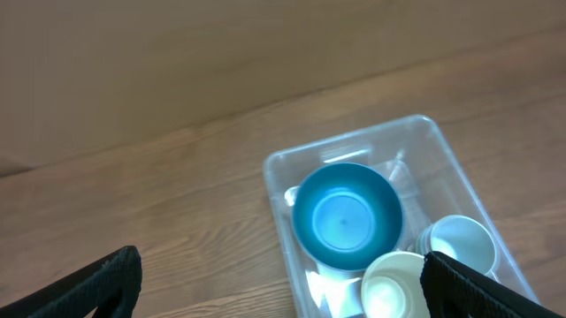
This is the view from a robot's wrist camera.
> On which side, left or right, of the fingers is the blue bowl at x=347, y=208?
right
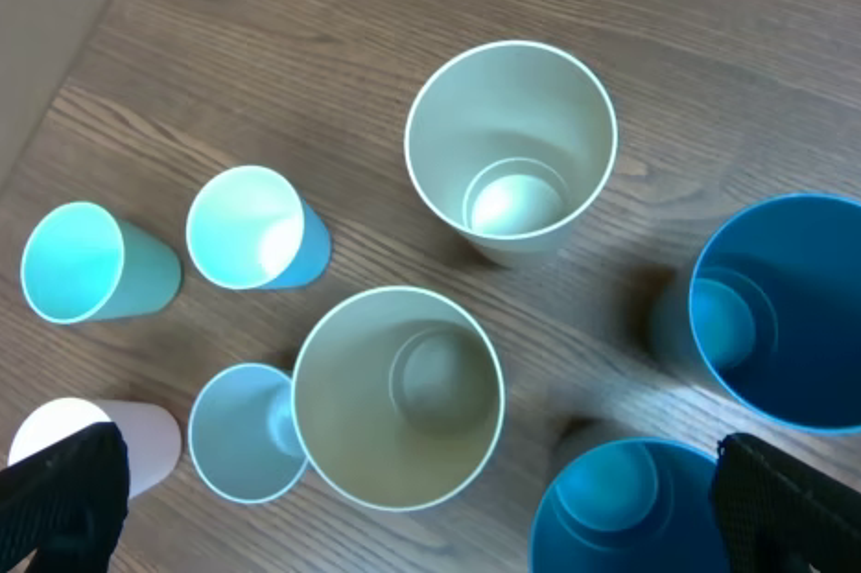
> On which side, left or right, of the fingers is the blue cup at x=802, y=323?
right
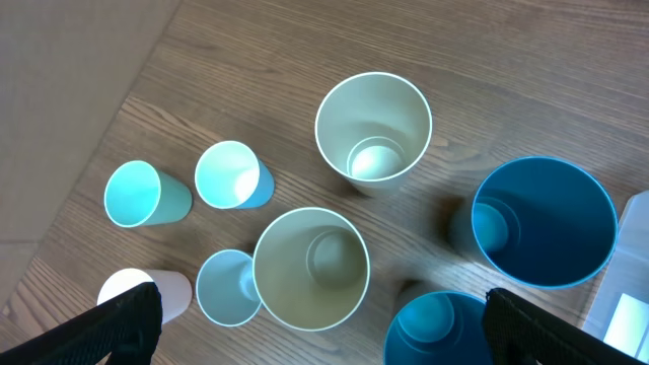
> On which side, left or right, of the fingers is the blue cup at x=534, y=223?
right
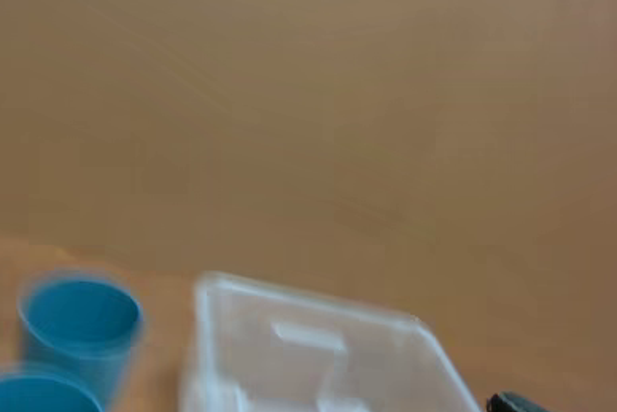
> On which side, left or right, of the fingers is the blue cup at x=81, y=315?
left
